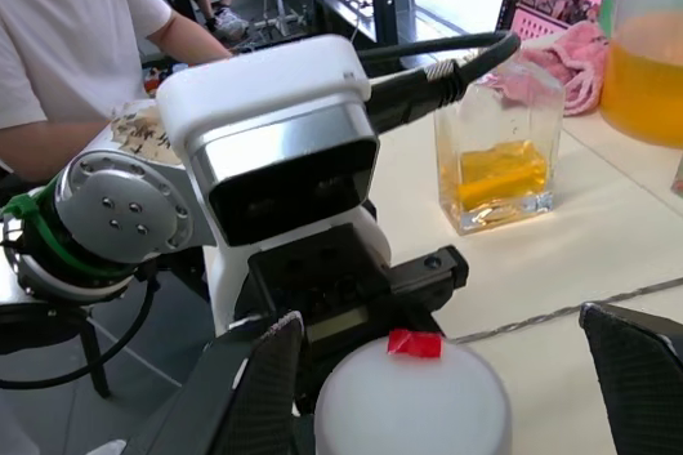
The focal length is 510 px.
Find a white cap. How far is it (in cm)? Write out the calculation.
Location: (413, 431)
Endpoints: (317, 445), (510, 445)
Apparent span = 510 − 317 = 193 px
Actual span ≈ 3.9 cm
Distance from the camera = focal length × actual span ÷ apparent span = 510 × 3.9 ÷ 193 = 10.3 cm
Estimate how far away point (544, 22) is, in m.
0.968
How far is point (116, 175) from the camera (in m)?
0.215
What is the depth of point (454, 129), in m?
0.398
